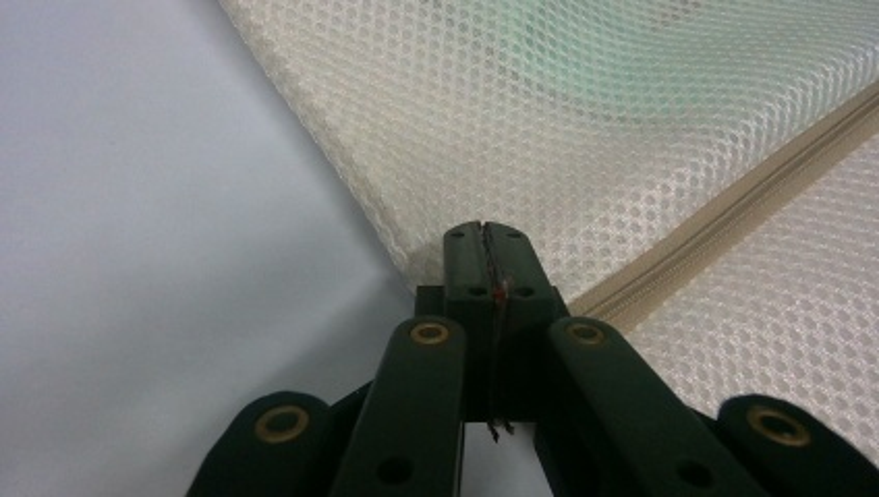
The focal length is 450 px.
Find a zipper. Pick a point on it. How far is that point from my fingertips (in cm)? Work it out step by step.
Where the fingertips would meet: at (479, 256), depth ~ 11.2 cm
Zipper: at (716, 235), depth ~ 11.5 cm
Ahead = object depth - fingertip depth = 11.5 - 11.2 = 0.3 cm
Right of the fingertips ~ 6.1 cm
Down from the fingertips ~ -0.6 cm
Total distance = sqrt(ahead**2 + right**2 + down**2) = sqrt(0.3**2 + 6.1**2 + (-0.6)**2) = 6.1 cm
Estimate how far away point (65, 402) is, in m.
0.094
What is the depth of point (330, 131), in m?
0.124
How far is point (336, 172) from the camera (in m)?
0.123
